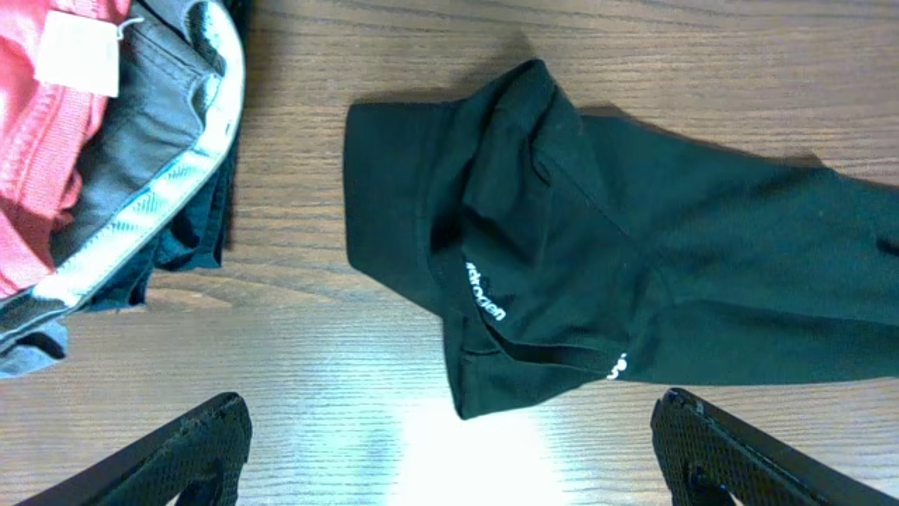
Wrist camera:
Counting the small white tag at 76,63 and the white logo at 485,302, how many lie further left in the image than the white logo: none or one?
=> one
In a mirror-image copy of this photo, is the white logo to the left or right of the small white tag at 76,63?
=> left
